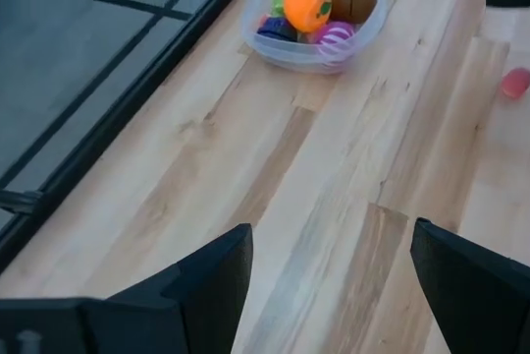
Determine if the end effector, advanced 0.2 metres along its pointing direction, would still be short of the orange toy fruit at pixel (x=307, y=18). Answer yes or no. yes
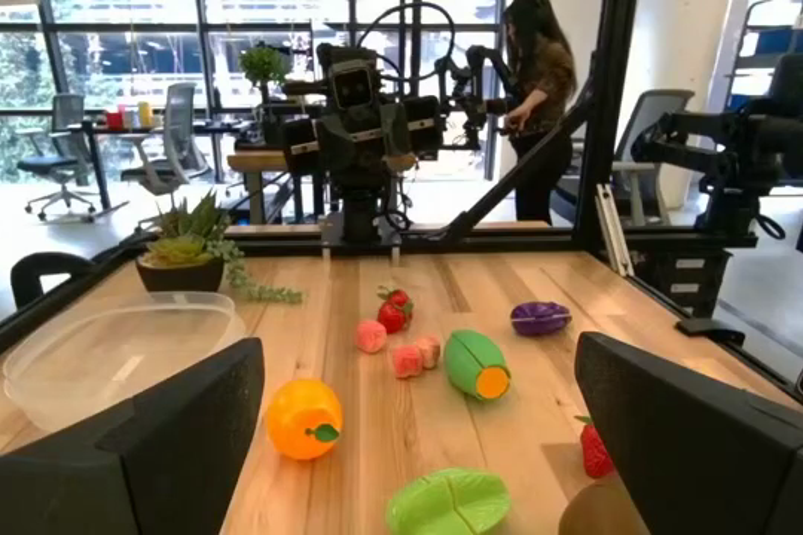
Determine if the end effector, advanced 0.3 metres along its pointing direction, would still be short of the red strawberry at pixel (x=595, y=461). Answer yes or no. no
